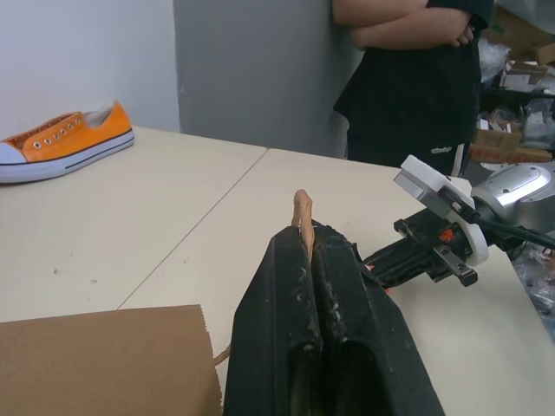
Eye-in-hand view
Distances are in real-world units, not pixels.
What distance separates pixel column 65, row 146 from pixel column 477, row 301? -> about 23.2 inches
Give the depth of pixel column 525, row 177 relative to the camera. -> about 10.5 inches
How much distance separates the camera from pixel column 446, row 146? -> about 37.9 inches
Depth reading at pixel column 65, row 146? -> about 20.7 inches
Camera-to-pixel column 477, row 301 range? -> about 12.7 inches
Given 7.2 inches, is pixel column 55, row 363 nearer the camera than that? True or false? -> true
Measured from the camera, is pixel column 370, row 298 farther than pixel column 432, row 185? True or false? -> false
